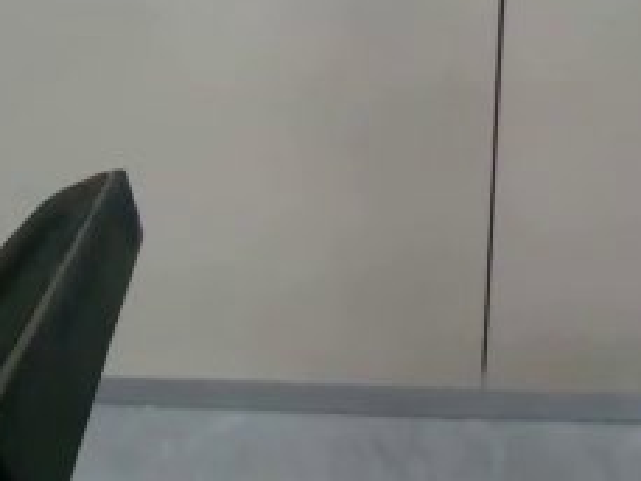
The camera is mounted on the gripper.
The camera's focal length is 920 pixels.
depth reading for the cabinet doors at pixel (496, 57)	21.4 inches
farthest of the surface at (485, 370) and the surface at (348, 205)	the surface at (485, 370)
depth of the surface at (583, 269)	25.7 inches
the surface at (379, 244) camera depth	26.1 inches
